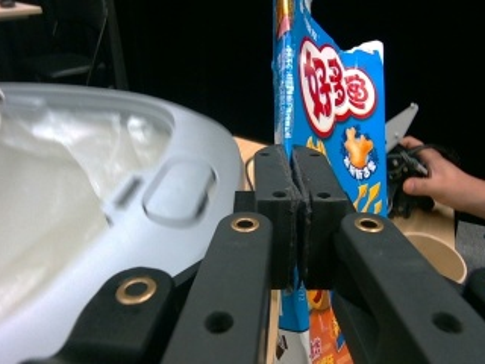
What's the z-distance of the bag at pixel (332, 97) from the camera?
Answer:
14.6 cm
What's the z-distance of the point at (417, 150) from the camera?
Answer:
43.4 cm
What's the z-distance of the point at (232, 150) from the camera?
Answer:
16.0 cm
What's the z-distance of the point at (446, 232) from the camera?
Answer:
47.1 cm
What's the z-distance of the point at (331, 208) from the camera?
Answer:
8.2 cm
